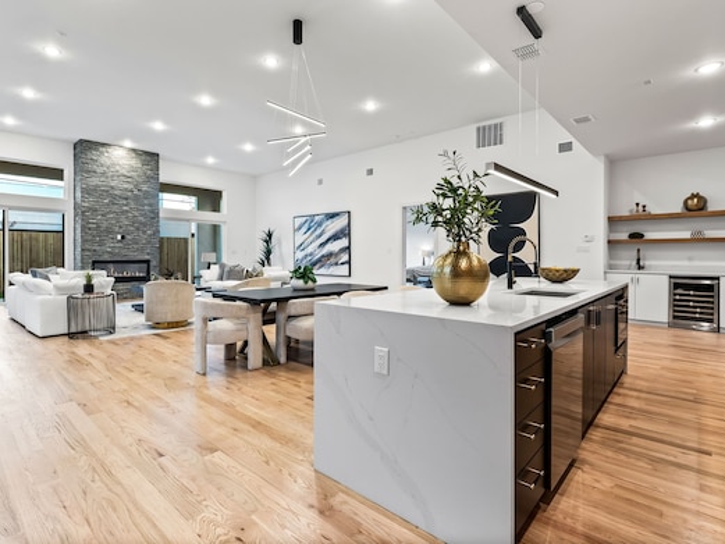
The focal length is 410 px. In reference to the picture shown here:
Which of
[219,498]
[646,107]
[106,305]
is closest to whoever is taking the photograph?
[219,498]

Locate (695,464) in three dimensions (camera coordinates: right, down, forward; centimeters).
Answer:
(171, 99, 212)

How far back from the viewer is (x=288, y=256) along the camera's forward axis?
11.1 metres

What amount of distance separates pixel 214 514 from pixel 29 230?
32.2 feet

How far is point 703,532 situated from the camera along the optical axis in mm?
1588

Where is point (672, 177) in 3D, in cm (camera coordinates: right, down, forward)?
(475, -145, 632)

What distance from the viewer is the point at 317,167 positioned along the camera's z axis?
33.9ft

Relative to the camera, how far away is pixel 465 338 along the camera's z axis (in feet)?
4.78

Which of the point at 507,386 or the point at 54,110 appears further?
the point at 54,110

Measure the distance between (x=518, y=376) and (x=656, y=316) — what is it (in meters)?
6.00

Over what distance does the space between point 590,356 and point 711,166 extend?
224 inches

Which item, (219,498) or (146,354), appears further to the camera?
(146,354)

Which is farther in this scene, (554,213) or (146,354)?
(554,213)

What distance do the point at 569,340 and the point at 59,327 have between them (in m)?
5.97

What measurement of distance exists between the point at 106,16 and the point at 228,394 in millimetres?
3976

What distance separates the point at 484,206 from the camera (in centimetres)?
197

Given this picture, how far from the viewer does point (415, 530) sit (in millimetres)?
1590

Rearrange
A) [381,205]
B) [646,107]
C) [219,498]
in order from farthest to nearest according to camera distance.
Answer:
[381,205], [646,107], [219,498]

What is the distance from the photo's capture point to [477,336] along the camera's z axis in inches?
56.0

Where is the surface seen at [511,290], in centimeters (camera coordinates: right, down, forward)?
(106, 13, 293)

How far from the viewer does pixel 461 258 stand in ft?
5.96

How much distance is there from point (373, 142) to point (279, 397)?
670cm

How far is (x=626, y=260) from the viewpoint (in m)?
6.72
